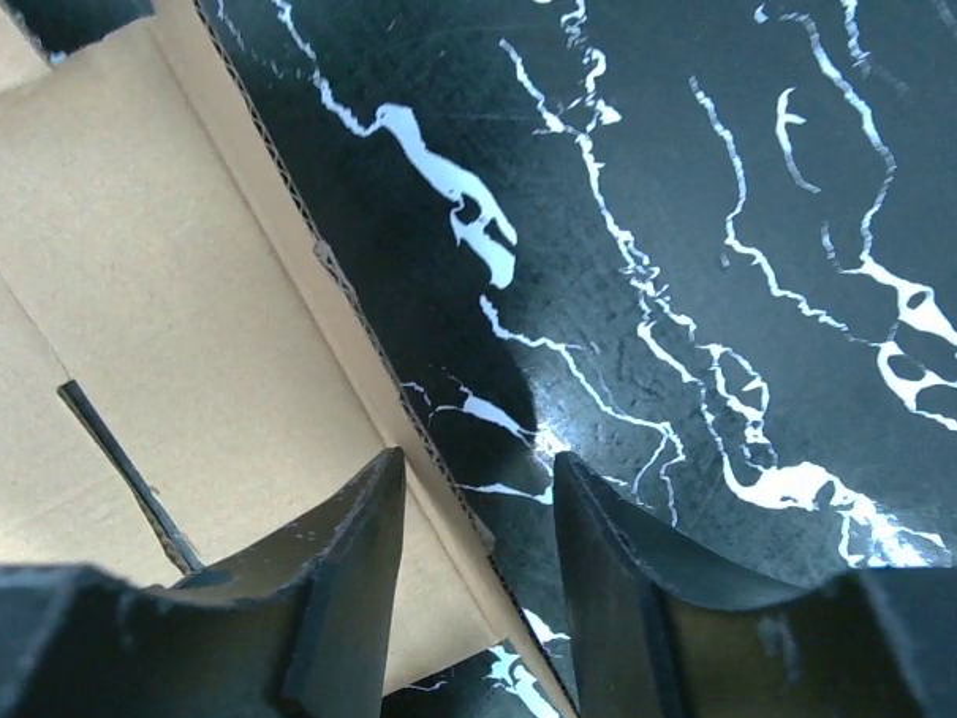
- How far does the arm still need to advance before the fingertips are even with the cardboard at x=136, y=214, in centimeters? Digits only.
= 4.3
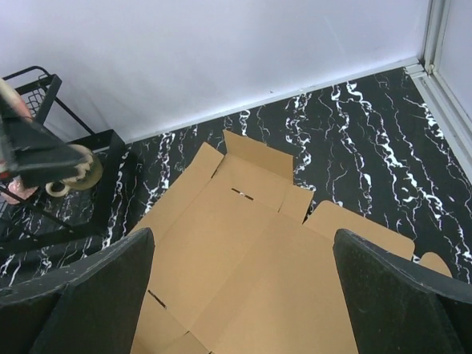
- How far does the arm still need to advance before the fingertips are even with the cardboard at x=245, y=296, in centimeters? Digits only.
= 12.6
